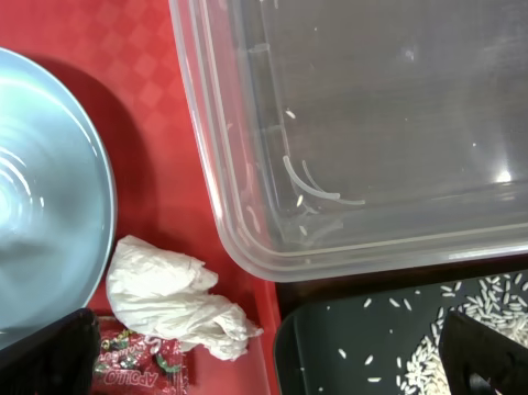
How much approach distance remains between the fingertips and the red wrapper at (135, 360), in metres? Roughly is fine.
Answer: 0.08 m
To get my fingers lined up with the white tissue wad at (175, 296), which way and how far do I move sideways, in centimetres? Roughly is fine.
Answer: left by 5 cm
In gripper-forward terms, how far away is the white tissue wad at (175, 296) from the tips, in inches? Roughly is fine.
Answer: 3 in
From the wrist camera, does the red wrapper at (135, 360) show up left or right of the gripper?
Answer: left
